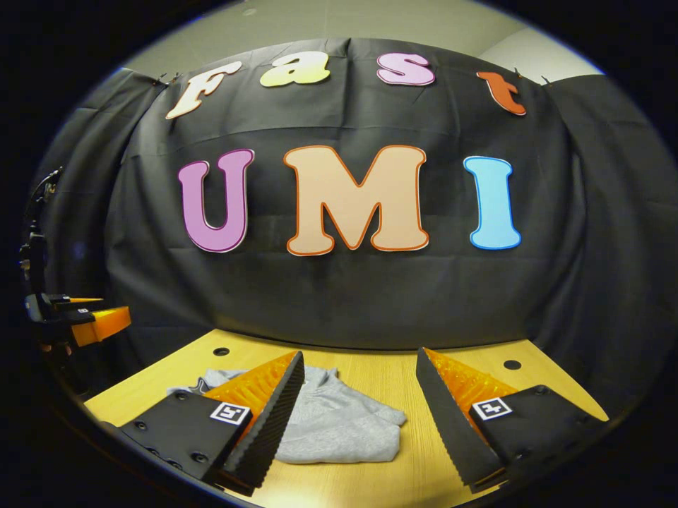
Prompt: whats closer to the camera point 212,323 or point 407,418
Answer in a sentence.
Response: Between point 212,323 and point 407,418, the lens is nearest to point 407,418.

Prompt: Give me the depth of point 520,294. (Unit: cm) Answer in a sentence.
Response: Point 520,294 is at a depth of 47.5 centimeters.

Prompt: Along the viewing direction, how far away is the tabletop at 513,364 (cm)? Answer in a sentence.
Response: Measured from the camera, the tabletop at 513,364 is 41.0 centimeters away.

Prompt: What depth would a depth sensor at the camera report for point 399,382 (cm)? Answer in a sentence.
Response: The camera is separated from point 399,382 by 45.1 centimeters.

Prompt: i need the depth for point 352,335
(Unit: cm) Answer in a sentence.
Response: The picture puts point 352,335 at a depth of 57.1 centimeters.

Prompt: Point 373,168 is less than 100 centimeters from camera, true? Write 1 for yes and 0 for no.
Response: 1

